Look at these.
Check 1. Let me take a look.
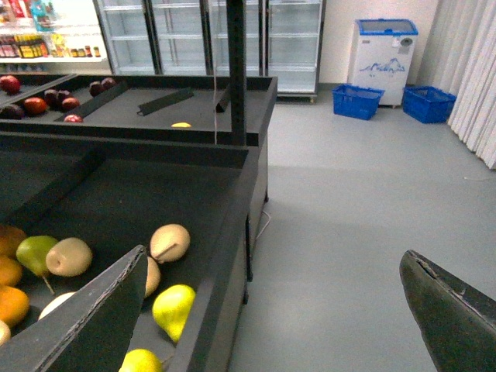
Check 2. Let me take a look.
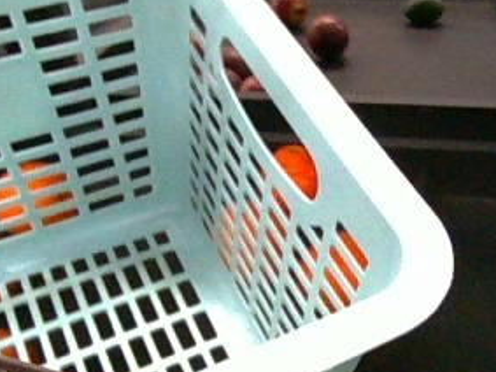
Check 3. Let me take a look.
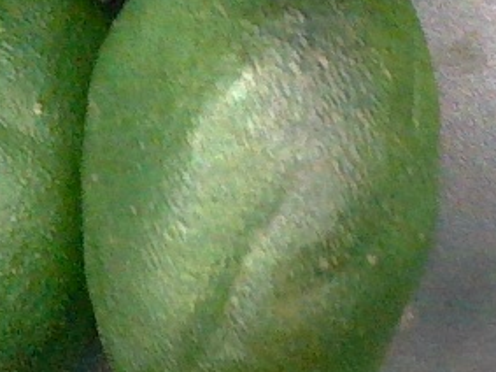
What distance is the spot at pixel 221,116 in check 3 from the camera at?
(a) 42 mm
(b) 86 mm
(b)
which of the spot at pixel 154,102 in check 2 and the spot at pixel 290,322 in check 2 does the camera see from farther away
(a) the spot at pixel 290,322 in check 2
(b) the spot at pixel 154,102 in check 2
(b)
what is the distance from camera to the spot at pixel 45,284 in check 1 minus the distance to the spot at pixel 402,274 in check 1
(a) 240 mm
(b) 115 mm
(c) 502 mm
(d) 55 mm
(c)
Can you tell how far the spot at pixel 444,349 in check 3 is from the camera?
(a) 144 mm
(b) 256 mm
(a)
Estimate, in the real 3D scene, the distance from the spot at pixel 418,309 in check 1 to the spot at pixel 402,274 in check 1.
13 mm.
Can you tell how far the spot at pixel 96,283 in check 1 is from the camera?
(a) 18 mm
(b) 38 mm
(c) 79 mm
(c)
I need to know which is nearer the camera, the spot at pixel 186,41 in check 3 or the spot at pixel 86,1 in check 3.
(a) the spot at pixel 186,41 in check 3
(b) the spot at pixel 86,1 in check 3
(a)
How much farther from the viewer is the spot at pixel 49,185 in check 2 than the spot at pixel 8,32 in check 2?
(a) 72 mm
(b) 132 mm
(a)
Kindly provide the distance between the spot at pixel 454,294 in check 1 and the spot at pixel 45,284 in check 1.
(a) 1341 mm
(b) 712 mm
(b)
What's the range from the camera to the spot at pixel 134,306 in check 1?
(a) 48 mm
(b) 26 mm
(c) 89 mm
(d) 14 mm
(c)
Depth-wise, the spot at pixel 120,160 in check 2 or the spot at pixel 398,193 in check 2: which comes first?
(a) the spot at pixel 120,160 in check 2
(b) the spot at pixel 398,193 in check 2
(b)
